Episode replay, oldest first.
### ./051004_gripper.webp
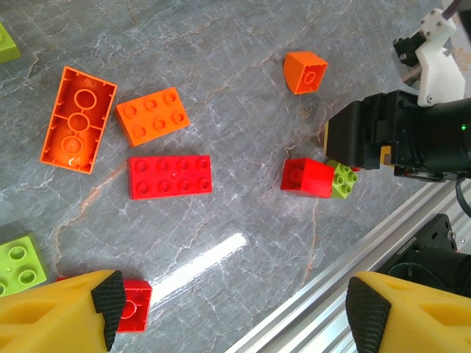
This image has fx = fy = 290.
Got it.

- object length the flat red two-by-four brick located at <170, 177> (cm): 6.5
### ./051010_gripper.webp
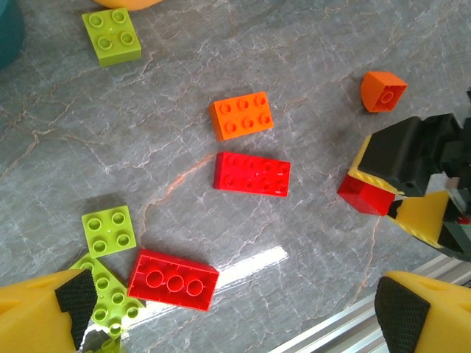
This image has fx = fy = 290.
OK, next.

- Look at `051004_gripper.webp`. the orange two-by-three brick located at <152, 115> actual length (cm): 4.8
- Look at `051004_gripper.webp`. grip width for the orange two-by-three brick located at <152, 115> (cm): 3.2
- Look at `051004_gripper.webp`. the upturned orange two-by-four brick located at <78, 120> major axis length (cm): 6.3
